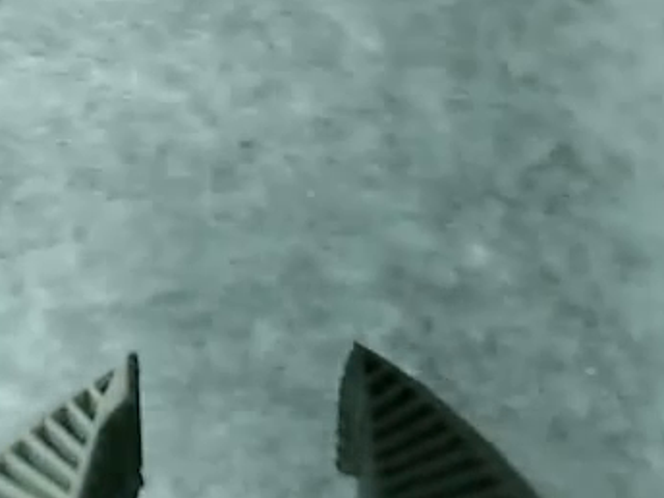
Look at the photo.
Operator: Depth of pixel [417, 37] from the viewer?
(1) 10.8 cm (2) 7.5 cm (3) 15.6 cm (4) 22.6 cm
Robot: 3
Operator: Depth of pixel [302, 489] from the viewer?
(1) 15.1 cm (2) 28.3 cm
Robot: 1
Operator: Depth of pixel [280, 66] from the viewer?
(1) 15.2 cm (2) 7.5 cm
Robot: 1
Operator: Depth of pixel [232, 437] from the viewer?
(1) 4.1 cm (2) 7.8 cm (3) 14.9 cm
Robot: 3
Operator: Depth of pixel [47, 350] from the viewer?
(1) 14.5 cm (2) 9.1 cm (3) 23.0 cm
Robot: 1
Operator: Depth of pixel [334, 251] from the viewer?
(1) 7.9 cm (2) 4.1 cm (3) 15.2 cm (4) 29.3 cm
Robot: 3
